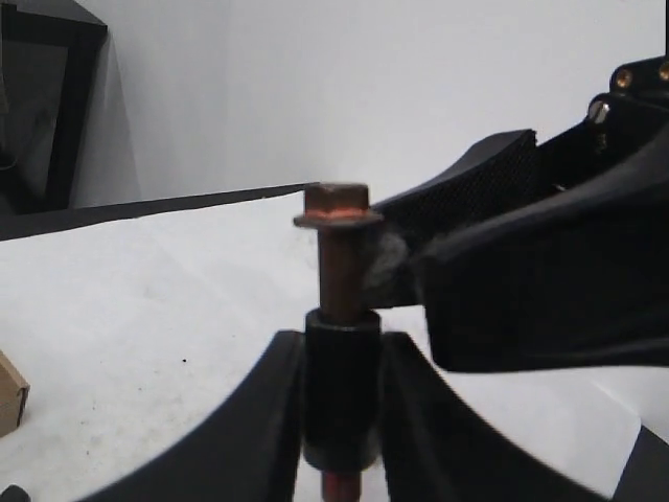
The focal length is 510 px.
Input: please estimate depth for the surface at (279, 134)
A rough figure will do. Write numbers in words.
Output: one hundred centimetres
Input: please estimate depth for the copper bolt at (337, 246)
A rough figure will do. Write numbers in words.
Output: eleven centimetres
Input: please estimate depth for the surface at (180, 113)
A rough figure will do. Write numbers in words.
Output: one hundred seventeen centimetres
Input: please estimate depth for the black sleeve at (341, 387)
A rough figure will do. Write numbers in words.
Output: eleven centimetres
